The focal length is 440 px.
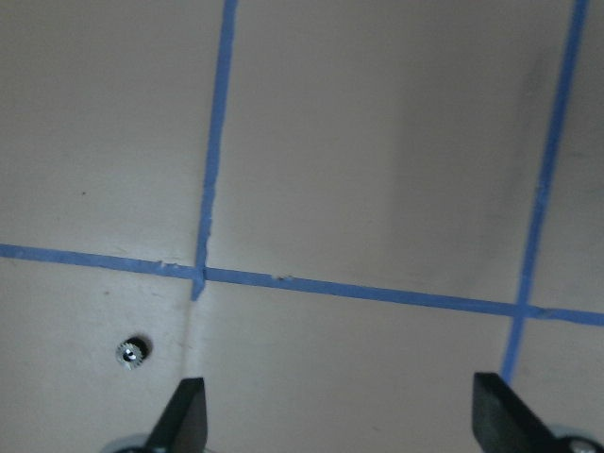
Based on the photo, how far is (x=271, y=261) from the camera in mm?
334

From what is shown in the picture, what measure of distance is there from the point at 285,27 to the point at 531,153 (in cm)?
19.9

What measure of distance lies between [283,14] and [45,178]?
0.214 m

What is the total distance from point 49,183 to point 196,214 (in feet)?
0.373

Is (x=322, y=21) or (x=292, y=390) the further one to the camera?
(x=292, y=390)

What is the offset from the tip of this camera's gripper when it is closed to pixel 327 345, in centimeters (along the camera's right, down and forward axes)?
(0.6, 3.5, 18.1)

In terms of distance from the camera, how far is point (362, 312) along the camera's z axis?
0.337m

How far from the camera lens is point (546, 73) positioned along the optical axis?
31.2 centimetres

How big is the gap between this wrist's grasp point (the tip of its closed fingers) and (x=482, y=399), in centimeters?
5.0

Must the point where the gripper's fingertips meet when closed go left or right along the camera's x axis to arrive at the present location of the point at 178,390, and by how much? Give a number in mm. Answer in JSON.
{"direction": "left", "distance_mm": 50}

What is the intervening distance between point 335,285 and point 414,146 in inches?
4.67

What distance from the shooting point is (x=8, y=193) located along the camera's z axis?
0.332 meters

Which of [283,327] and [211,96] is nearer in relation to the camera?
[211,96]

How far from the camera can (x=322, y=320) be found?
0.339 meters

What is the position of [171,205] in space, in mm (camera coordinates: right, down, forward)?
(-100, -16, 330)

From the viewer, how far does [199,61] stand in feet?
1.037

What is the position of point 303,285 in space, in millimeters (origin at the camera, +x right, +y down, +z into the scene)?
(0, 45, 336)

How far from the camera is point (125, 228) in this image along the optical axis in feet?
1.093

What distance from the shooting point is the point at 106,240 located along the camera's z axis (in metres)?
0.335

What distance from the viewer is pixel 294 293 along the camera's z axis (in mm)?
337

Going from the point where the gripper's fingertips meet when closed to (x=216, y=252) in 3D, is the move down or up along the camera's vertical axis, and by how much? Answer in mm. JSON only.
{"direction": "up", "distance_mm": 38}

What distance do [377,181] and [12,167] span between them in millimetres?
274

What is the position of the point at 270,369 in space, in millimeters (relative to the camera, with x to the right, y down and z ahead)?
(-26, 112, 345)

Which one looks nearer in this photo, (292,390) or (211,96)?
(211,96)
